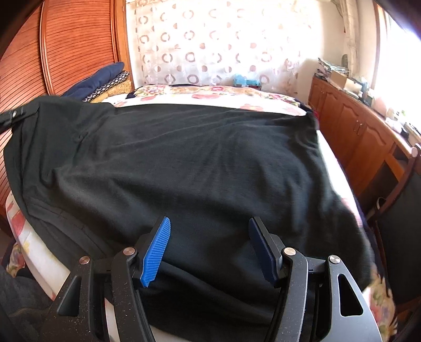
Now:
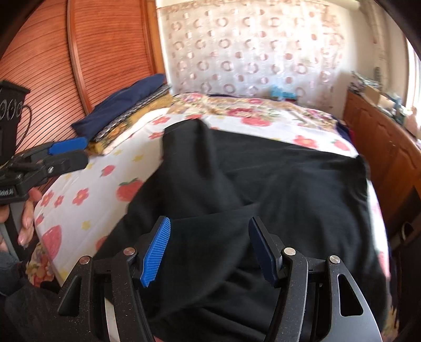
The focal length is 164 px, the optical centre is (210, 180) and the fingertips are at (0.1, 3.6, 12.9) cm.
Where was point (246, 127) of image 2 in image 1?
[195, 100]
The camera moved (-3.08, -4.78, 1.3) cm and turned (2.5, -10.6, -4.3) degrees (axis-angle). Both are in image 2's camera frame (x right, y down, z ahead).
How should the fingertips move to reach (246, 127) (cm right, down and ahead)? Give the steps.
Same point in image 1: (195, 100)
Lens distortion: too large to triangulate
Estimated depth ≈ 30.6 cm
Right of the camera ≈ 7.1 cm
Down from the camera ≈ -10.3 cm
Offset = (right, down, depth) - fingertips = (7.1, -10.3, 30.6) - (0.1, 3.6, 12.9) = (7.0, -13.9, 17.7) cm
Between the fingers? no
